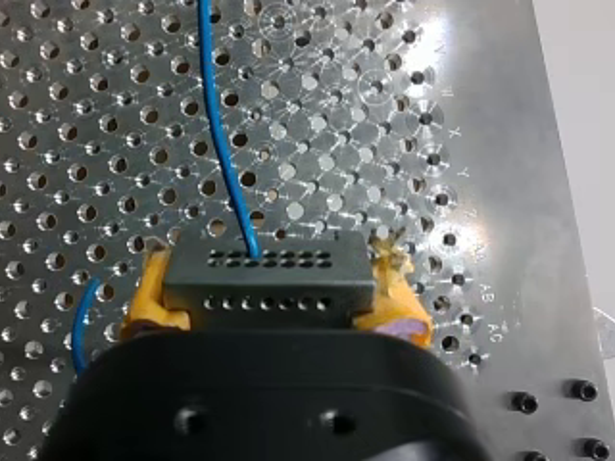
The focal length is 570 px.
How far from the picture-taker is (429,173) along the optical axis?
0.932 ft

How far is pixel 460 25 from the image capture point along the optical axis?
0.28m

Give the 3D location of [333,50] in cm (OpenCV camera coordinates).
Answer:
(1.2, -8.6, 27.9)

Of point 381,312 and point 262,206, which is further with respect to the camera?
point 262,206

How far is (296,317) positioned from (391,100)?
184mm

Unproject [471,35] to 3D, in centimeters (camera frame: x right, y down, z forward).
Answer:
(7.8, -9.3, 28.4)

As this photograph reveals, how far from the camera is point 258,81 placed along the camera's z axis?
0.28 meters

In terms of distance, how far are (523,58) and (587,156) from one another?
0.200ft

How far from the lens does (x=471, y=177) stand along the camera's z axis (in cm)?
28.6

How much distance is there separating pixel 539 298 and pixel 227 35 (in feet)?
0.65

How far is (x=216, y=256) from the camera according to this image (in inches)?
5.09

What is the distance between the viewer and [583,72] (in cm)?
30.0

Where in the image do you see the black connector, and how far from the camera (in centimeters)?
(266, 279), 12.1 centimeters

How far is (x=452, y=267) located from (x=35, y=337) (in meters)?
0.21

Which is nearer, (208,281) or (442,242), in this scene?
(208,281)

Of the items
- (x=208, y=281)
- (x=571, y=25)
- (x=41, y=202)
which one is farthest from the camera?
(x=571, y=25)

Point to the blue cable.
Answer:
[220, 145]

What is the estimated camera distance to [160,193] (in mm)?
276

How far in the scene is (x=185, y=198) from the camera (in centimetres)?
27.7
